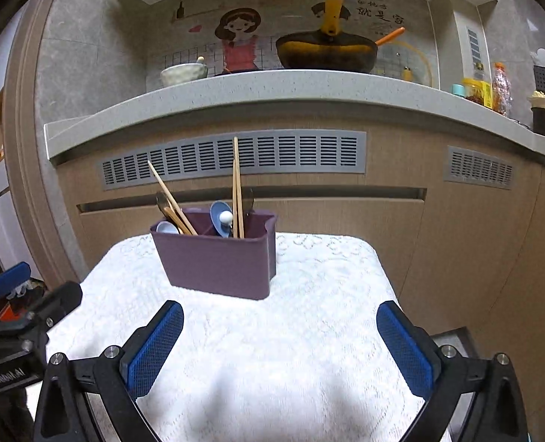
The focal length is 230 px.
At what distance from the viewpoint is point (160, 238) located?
1.028ft

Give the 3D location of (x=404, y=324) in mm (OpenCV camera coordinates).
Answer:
(55, 43, 78)

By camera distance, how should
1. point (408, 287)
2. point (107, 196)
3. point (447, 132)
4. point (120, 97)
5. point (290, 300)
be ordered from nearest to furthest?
1. point (290, 300)
2. point (447, 132)
3. point (107, 196)
4. point (408, 287)
5. point (120, 97)

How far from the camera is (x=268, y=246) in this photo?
30.0cm

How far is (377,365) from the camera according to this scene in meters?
0.202

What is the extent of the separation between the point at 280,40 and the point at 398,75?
1.807 ft

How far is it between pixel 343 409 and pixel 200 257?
261 millimetres

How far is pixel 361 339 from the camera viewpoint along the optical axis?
24.1 cm

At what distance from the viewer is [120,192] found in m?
0.451

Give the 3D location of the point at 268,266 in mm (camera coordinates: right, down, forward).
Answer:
(-5, 63, 312)

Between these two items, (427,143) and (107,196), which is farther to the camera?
(107,196)

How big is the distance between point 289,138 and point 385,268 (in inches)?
14.25

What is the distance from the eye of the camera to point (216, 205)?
34.2 centimetres

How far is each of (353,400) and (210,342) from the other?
0.599 ft

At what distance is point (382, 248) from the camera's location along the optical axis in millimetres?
466

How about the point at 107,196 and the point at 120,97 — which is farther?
the point at 120,97

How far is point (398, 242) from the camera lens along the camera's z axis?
1.495 feet

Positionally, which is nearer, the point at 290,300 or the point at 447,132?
the point at 290,300

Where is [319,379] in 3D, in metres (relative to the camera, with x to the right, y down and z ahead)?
(0.049, 0.168, 0.199)

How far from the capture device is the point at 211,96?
0.343 m

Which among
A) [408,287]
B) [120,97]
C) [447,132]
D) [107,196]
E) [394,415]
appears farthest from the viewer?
[120,97]

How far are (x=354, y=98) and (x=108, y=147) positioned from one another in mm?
514

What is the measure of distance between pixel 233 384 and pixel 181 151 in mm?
397
